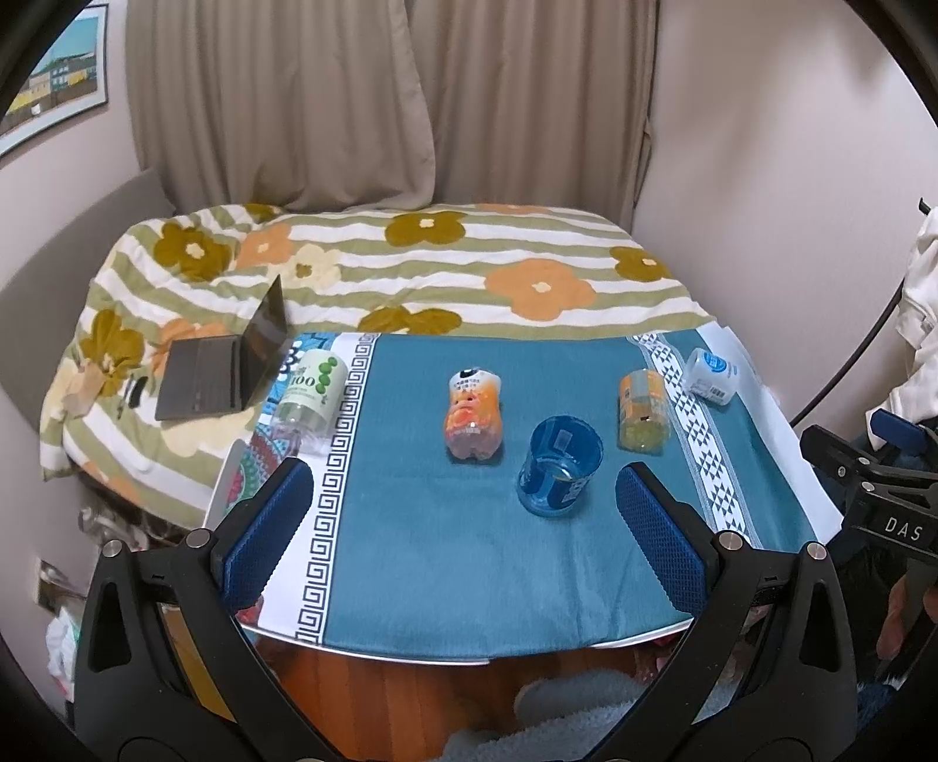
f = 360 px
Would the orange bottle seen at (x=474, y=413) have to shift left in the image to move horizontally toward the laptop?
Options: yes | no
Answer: yes
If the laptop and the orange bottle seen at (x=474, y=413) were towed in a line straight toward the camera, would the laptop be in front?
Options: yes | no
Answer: no
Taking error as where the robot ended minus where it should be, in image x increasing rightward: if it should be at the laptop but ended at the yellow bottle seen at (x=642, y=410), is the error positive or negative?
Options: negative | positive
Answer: positive
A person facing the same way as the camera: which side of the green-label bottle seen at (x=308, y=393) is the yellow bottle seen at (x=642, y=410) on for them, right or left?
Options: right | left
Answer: right
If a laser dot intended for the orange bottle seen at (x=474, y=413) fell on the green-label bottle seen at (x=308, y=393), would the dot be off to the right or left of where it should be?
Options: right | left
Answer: left
